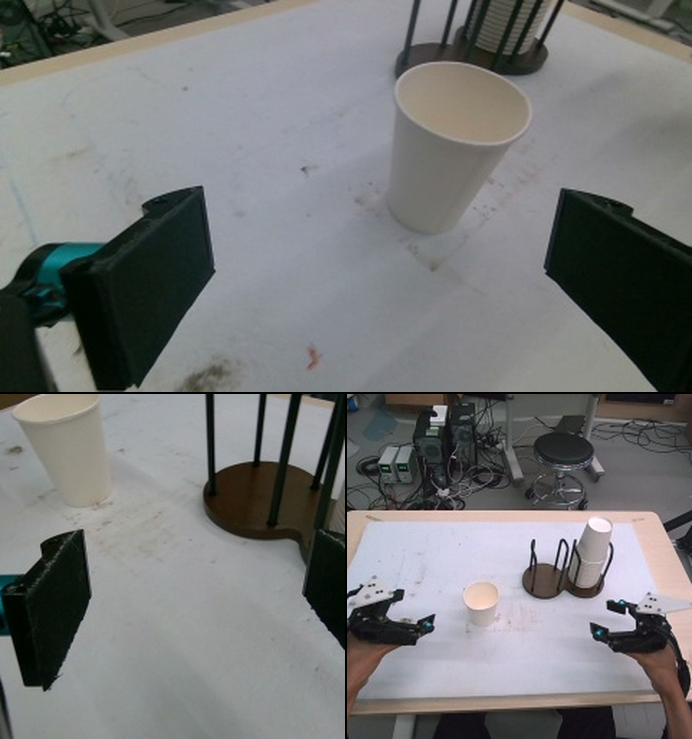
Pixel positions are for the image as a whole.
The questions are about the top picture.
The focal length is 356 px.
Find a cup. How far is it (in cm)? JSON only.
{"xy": [454, 146], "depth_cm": 17.1}
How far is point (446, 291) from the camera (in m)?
0.216
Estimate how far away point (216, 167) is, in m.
0.269
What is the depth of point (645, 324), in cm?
6.6
